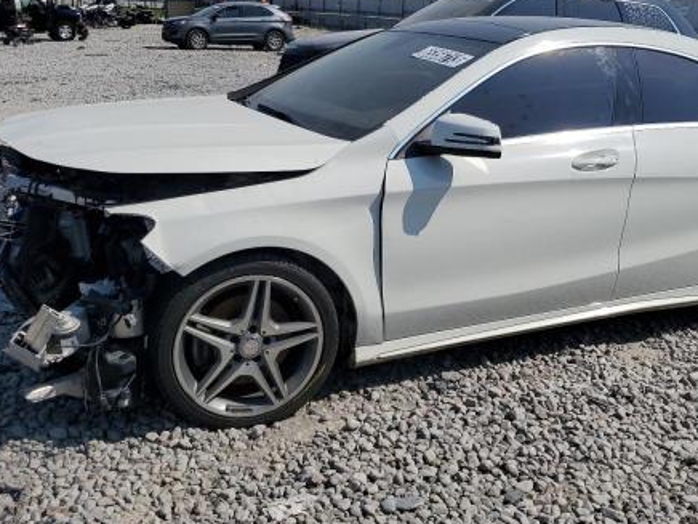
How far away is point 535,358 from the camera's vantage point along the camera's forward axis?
400 centimetres

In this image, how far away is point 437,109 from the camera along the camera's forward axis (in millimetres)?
3424

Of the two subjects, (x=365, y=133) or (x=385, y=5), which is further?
(x=385, y=5)

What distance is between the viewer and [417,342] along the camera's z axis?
11.5ft

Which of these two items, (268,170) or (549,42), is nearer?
(268,170)

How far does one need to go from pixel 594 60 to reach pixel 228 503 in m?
2.67

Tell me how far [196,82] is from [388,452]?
1327 cm

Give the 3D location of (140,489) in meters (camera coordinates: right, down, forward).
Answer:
(-0.76, 0.83, 2.98)

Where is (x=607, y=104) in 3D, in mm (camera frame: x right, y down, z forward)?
(1276, -775, 3787)

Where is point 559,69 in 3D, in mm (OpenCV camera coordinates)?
(1019, -931, 3729)

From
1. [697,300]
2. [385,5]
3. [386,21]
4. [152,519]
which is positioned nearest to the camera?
[152,519]

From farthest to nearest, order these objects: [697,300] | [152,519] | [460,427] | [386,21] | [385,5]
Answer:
[385,5] > [386,21] > [697,300] > [460,427] > [152,519]

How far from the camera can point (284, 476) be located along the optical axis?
3056mm

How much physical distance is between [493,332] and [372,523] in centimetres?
121

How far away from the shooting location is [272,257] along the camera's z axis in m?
3.17

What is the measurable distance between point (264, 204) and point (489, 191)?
3.27 feet

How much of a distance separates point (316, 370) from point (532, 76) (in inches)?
66.9

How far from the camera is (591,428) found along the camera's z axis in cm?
338

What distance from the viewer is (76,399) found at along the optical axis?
354 centimetres

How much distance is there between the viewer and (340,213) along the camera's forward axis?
323cm

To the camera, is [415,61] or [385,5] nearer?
[415,61]

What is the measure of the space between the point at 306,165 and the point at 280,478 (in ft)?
4.02

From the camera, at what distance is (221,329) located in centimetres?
319
